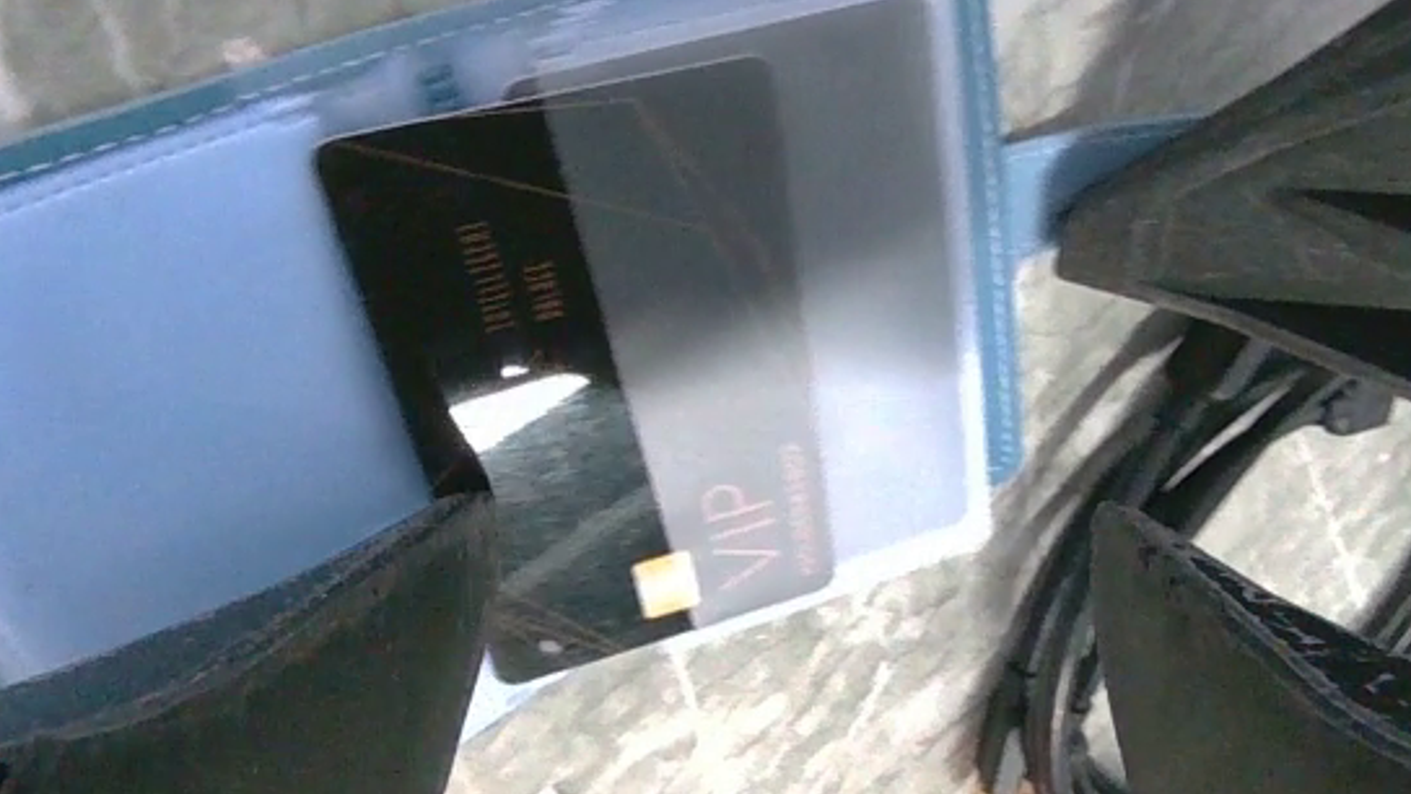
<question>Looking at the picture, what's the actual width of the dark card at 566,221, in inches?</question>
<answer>~2in</answer>
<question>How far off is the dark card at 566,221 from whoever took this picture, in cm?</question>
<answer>~14cm</answer>
